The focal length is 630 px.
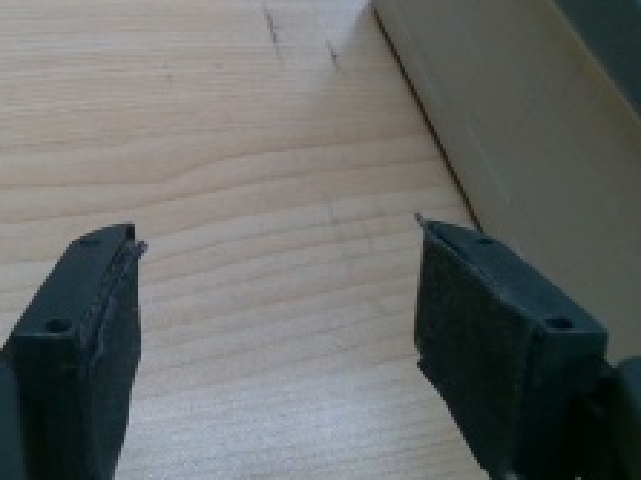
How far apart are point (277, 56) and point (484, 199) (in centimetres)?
9.2

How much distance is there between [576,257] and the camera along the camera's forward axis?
16.3cm

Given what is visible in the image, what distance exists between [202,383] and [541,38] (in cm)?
11.9

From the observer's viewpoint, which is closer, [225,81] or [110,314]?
[110,314]

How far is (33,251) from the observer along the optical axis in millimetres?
167

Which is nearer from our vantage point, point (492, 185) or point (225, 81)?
point (492, 185)

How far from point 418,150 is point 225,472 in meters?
0.12

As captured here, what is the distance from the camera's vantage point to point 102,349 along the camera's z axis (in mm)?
75

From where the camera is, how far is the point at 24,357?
0.218ft

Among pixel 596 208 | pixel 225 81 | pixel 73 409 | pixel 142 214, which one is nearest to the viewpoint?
pixel 73 409

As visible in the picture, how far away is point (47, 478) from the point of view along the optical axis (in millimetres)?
71

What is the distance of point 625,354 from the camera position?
0.15 metres

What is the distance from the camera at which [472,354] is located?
91 mm

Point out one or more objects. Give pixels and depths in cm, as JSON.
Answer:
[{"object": "bin", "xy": [613, 76], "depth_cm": 13.5}]

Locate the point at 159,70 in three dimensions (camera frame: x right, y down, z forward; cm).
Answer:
(-5.7, -6.0, 21.5)

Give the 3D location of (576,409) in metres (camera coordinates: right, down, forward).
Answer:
(0.029, 0.020, 0.079)

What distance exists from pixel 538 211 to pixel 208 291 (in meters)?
0.09

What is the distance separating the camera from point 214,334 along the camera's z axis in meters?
0.17
